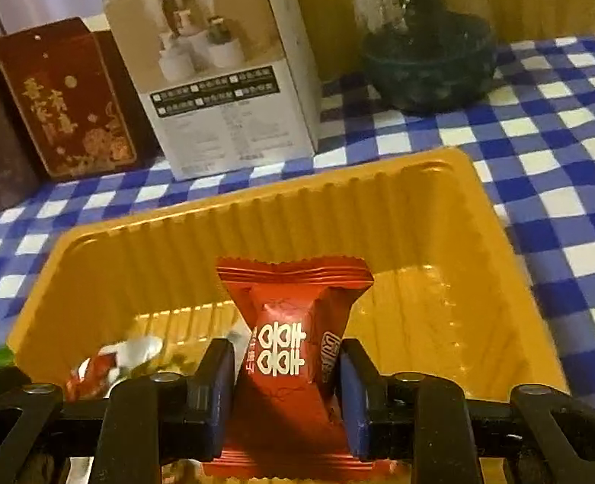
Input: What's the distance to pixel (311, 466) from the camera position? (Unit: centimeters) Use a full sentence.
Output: The range from the camera to pixel (311, 466) is 13.0 cm.
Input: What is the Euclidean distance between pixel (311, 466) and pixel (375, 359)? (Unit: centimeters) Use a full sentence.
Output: The distance separating pixel (311, 466) and pixel (375, 359) is roughly 18.7 cm.
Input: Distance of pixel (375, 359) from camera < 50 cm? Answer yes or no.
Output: Yes.
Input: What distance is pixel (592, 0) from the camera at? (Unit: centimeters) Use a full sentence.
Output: The range from the camera to pixel (592, 0) is 54.0 cm.
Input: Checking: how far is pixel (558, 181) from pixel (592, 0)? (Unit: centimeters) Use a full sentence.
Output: The direct distance between pixel (558, 181) and pixel (592, 0) works out to 30.8 cm.
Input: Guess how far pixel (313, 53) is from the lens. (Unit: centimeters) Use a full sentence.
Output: The distance from the camera to pixel (313, 53) is 58.3 cm.
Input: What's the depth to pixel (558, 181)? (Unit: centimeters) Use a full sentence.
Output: The scene depth at pixel (558, 181) is 38.8 cm.
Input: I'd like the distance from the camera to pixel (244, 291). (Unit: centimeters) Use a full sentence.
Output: From where the picture was taken, pixel (244, 291) is about 14.5 cm away.
